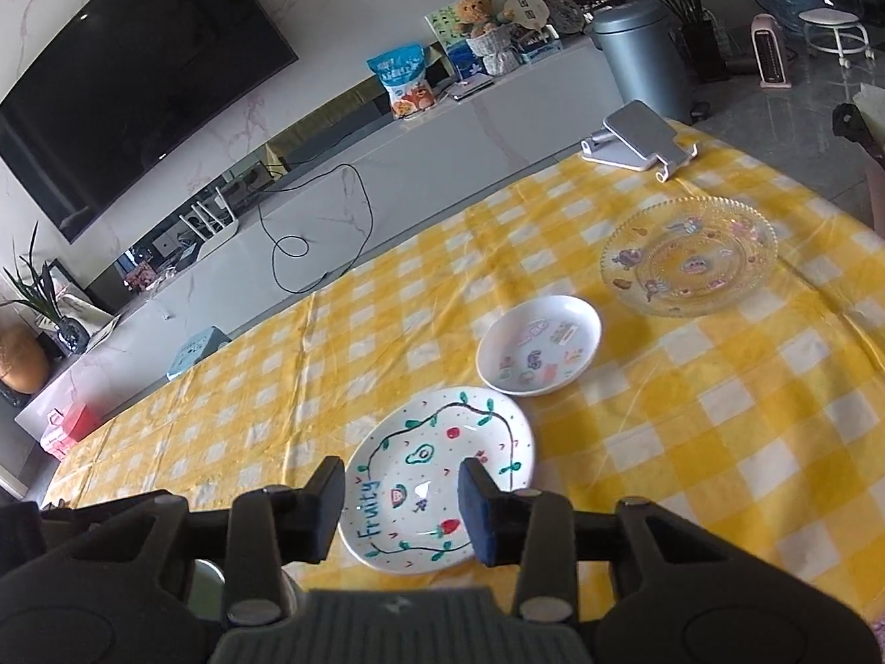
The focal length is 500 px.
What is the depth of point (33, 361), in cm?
191.9
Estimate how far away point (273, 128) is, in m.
1.60
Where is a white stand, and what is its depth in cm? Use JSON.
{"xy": [642, 136], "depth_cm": 42.5}
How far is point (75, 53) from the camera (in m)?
1.24
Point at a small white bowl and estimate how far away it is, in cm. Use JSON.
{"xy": [539, 345], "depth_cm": 35.5}
